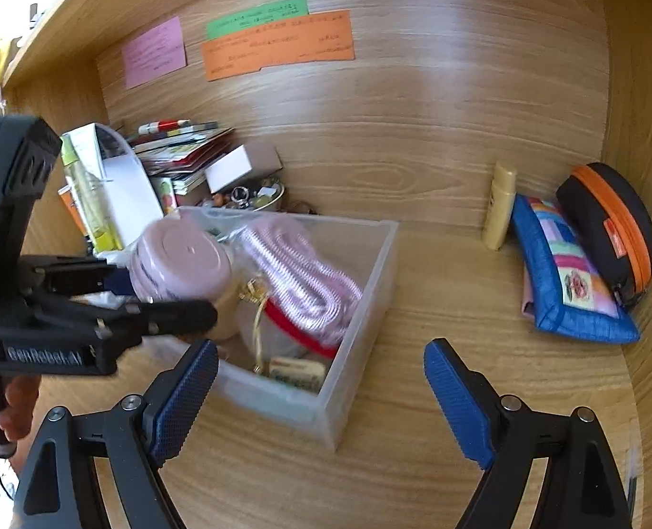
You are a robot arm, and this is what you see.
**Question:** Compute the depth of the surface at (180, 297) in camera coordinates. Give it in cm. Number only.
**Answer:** 14.7

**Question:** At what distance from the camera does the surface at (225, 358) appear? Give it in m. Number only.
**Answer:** 0.234

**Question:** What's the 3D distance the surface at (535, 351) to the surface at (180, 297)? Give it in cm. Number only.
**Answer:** 27.7

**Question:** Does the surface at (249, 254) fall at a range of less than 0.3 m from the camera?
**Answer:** yes

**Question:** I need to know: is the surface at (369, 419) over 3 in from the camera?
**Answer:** yes

